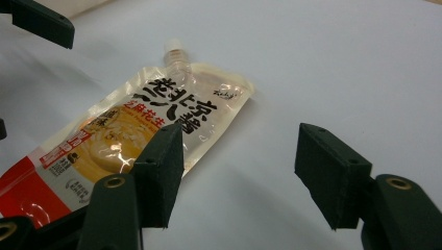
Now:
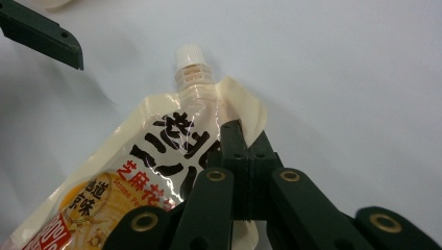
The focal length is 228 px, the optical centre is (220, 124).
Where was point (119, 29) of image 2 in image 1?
[93, 41]
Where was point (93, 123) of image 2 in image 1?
[82, 94]
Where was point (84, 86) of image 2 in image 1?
[71, 75]
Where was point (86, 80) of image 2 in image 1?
[71, 72]
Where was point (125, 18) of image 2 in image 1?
[97, 35]
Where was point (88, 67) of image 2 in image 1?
[71, 64]
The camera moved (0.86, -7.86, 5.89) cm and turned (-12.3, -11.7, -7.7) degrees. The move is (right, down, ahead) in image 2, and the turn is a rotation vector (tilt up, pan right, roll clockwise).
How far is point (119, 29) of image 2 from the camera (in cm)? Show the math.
Match in image 1: (93, 41)
Lens distortion: small
Corrected for the turn = (93, 41) rotated by (12.3, 11.7, 7.7) degrees = (153, -24)
Parallax in y = -24 - 29 = -53 px
Pixels from centre = -24 - 124 = -148 px
Depth = (focal length * move down - pixels from centre * move ahead) / parallax = (228 * (-7.86) - (-148) * 5.89) / (-53) = (-1792.08 - (-871.72)) / (-53) = -920.36 / (-53) = 17.4 cm
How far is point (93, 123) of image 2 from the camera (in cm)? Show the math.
Match in image 1: (82, 94)
Lens distortion: small
Corrected for the turn = (82, 94) rotated by (12.3, 11.7, 7.7) degrees = (142, 32)
Parallax in y = 32 - 123 = -91 px
Pixels from centre = 32 - 124 = -92 px
Depth = (focal length * move down - pixels from centre * move ahead) / parallax = (228 * (-7.86) - (-92) * 5.89) / (-91) = (-1792.08 - (-541.88)) / (-91) = -1250.2 / (-91) = 13.7 cm
